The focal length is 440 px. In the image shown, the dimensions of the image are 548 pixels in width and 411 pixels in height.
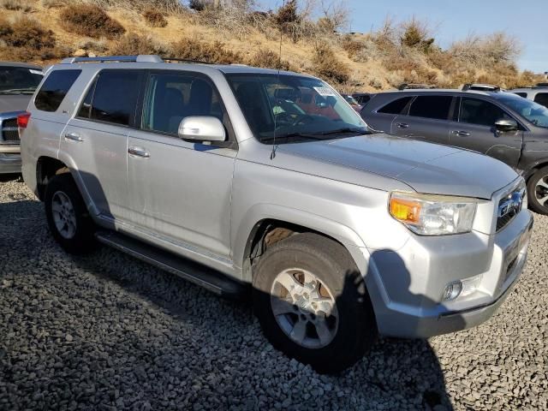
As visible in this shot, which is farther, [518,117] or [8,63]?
[8,63]

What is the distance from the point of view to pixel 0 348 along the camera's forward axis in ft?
9.83

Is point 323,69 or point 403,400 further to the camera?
point 323,69

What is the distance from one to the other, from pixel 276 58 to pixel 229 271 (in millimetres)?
24026

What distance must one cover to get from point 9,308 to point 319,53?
92.5 feet

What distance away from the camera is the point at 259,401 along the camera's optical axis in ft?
8.62

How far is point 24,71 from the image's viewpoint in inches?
348

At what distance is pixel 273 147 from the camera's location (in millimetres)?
2957

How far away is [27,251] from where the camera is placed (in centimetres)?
461

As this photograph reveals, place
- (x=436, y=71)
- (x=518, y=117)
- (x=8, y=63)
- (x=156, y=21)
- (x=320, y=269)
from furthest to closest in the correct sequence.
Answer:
(x=436, y=71) → (x=156, y=21) → (x=8, y=63) → (x=518, y=117) → (x=320, y=269)

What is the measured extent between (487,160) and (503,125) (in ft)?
13.2

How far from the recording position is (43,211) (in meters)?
5.90

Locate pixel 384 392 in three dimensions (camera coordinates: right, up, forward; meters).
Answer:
(0.68, -1.16, 2.76)

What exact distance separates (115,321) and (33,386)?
2.68 feet

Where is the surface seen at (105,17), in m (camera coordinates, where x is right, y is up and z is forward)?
(-8.81, 9.84, 23.25)

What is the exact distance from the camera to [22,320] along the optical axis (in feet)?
11.0

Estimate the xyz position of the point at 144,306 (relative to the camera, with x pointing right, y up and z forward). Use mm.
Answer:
(-1074, -833, 3676)

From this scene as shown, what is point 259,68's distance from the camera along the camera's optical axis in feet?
12.6

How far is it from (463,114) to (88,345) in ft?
21.5

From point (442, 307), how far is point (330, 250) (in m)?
0.68

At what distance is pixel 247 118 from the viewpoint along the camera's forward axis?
10.4ft

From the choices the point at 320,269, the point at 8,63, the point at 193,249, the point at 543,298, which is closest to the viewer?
the point at 320,269

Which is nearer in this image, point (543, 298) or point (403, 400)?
point (403, 400)
